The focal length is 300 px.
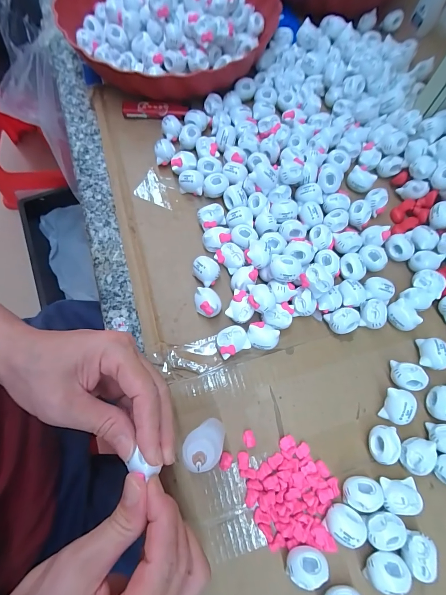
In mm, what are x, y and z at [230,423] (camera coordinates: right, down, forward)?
(6, 98, 233)

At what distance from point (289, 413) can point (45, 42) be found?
0.52 meters

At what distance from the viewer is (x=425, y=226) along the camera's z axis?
28.6 cm

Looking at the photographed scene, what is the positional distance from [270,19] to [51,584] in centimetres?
52.1

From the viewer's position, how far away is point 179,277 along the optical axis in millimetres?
279

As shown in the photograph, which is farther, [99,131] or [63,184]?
[63,184]

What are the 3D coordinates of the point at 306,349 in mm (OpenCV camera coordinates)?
(71, 45, 257)

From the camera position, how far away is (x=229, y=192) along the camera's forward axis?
29.1cm

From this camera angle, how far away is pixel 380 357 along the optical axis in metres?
0.26

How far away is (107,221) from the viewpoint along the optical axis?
0.997 feet

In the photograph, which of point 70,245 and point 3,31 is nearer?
point 3,31

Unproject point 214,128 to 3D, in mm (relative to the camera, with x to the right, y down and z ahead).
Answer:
(-9, -182, 324)

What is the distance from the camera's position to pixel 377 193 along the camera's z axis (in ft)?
0.96

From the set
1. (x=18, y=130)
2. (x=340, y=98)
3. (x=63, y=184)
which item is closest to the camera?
(x=340, y=98)

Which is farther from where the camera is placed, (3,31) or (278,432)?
(3,31)

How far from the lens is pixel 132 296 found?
27.7 cm

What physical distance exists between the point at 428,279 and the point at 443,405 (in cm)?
10.6

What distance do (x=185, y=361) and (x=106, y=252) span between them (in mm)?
133

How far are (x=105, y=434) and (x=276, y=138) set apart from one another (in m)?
0.31

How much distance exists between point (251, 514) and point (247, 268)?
0.612 ft

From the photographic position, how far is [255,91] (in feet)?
1.12

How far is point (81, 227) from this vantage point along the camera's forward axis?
1046mm

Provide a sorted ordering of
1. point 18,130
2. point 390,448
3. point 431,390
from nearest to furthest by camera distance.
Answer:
1. point 390,448
2. point 431,390
3. point 18,130
